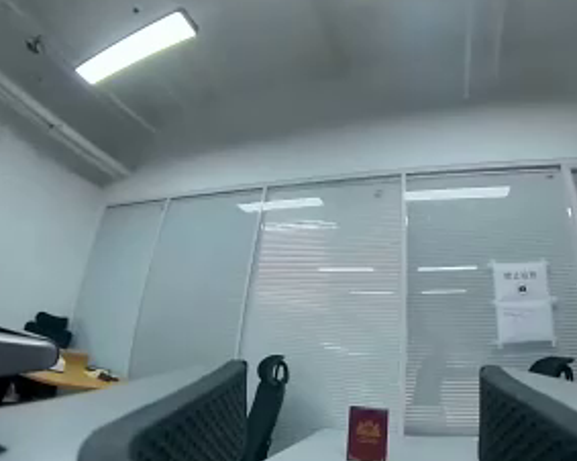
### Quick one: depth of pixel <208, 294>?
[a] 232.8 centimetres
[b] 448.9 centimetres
a

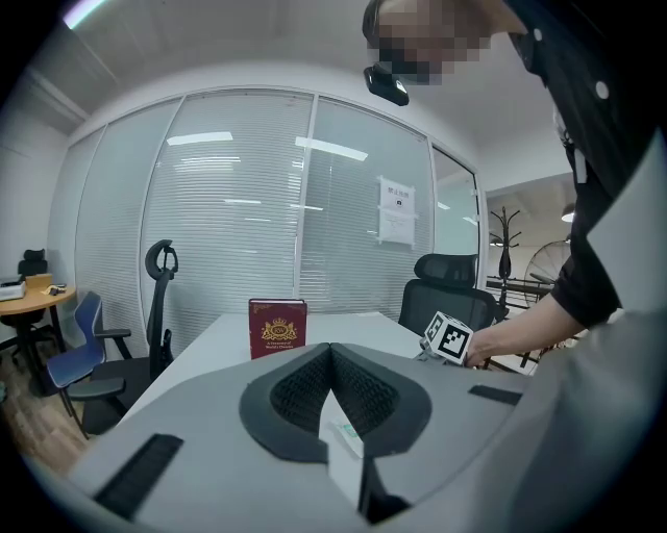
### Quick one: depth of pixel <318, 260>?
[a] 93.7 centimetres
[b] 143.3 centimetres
a

